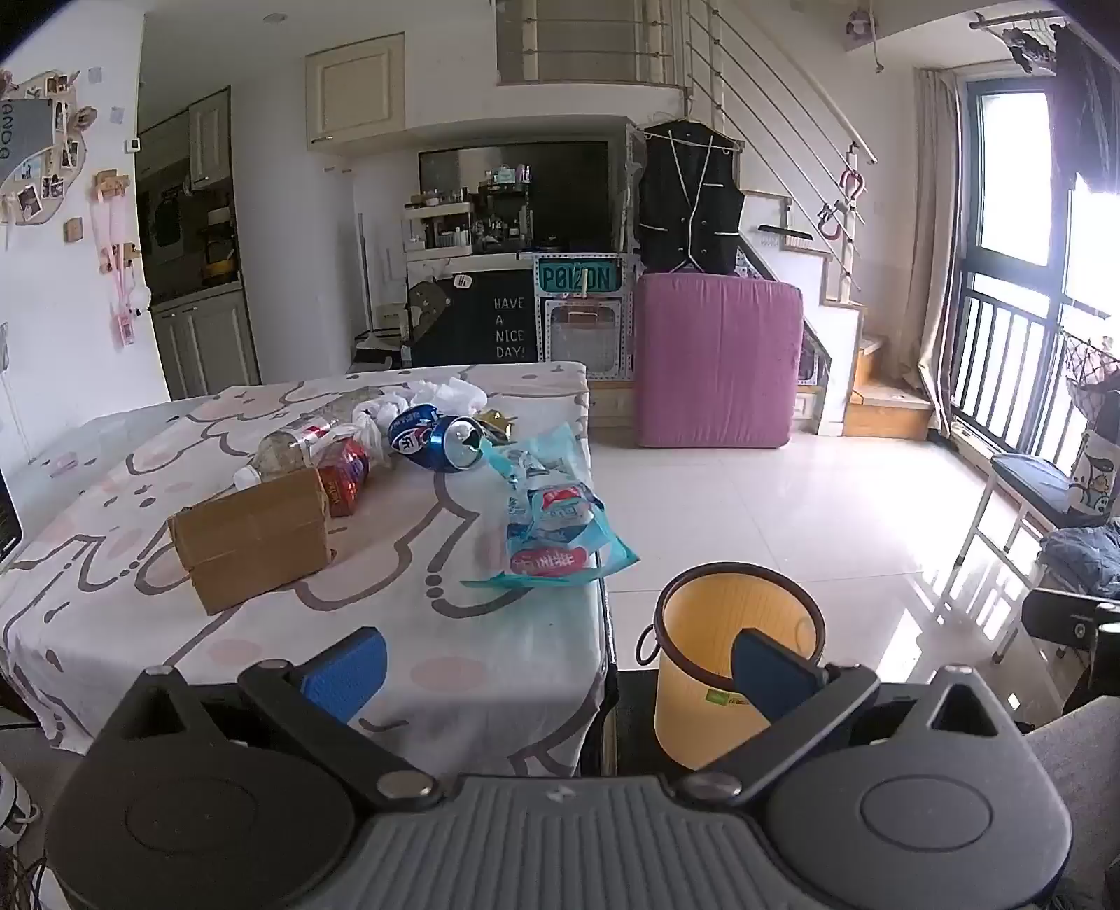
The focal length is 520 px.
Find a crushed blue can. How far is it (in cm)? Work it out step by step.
Position in the image: (441, 444)
Edges: (425, 468), (444, 415)
Span in pixels = √((444 − 425)² + (468 − 415)²) = 56 px
Physical span ≈ 5.9 cm
Distance from the camera = focal length × physical span ÷ span in pixels = 520 × 5.9 ÷ 56 = 54.8 cm
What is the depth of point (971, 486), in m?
1.994
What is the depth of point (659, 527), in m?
1.760
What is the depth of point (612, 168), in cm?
218.0
